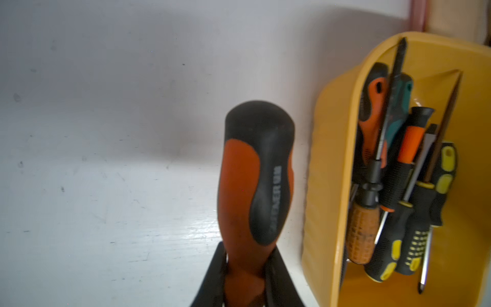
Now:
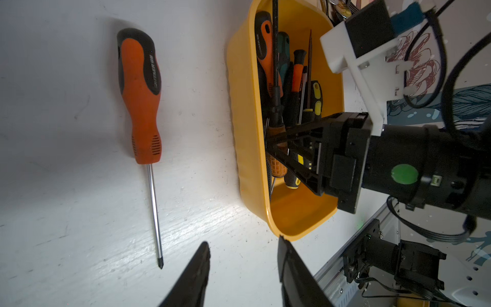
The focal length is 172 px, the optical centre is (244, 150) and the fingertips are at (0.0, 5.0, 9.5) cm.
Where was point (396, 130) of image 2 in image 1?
out of view
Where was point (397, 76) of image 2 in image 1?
out of view
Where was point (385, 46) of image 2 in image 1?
out of view
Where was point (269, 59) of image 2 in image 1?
[374, 122]
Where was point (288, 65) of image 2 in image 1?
[401, 123]
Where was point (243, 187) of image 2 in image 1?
[306, 259]
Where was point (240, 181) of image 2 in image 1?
[304, 249]
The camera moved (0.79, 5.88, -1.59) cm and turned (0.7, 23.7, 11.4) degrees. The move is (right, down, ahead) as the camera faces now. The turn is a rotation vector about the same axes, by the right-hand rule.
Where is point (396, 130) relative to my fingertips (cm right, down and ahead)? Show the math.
Match in image 1: out of view, so can't triangulate
Depth: about 13.2 cm
Right of the camera = (x - centre x) * depth / focal length = (396 - 244) * 13.2 / 172 = 11.7 cm
Down from the camera = (y - centre y) * depth / focal length = (130 - 150) * 13.2 / 172 = -1.5 cm
Offset = (right, down, depth) - fingertips = (11.7, -1.5, 13.2) - (0.0, 5.0, 9.5) = (11.7, -6.5, 3.7) cm
Would closing now pinch that exact spot? no
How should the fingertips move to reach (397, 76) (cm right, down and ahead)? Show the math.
Match in image 1: out of view, so can't triangulate
Depth: about 13.3 cm
Right of the camera: about 11.9 cm
Down from the camera: about -5.3 cm
Offset = (right, down, depth) - fingertips = (11.9, -5.3, 13.3) - (0.0, 5.0, 9.5) = (11.9, -10.3, 3.8) cm
Would closing now pinch that exact spot? no
